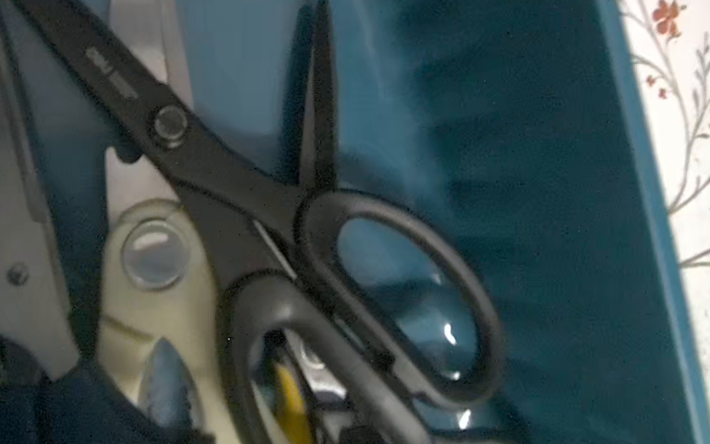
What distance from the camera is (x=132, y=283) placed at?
5.08 inches

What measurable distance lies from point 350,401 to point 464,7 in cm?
9.3

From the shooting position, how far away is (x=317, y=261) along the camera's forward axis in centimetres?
13.5

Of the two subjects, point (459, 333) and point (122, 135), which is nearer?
point (122, 135)

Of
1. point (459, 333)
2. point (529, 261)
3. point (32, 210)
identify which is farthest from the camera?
point (459, 333)

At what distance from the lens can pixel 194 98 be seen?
0.14 m

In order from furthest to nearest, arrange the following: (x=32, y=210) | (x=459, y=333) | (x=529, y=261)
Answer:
(x=459, y=333)
(x=529, y=261)
(x=32, y=210)

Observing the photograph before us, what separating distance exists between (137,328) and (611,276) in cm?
10.1

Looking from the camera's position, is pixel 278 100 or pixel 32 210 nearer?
pixel 32 210

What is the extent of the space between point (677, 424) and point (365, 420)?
0.06 m

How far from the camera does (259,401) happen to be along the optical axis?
128mm

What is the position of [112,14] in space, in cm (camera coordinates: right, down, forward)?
(-6.0, -4.8, 13.0)

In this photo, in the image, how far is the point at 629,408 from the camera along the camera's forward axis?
0.13m

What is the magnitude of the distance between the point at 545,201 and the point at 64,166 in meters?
0.11

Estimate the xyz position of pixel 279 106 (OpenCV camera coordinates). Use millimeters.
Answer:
(-21, -30, 152)

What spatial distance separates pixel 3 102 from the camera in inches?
4.59

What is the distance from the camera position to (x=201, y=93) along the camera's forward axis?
14.2cm

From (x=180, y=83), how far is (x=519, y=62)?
0.265 feet

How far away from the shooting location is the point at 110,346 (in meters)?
0.13

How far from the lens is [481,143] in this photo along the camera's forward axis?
148 mm

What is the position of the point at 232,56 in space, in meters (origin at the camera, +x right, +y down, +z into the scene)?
(-0.033, -0.041, 0.145)

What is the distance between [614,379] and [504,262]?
0.106 ft
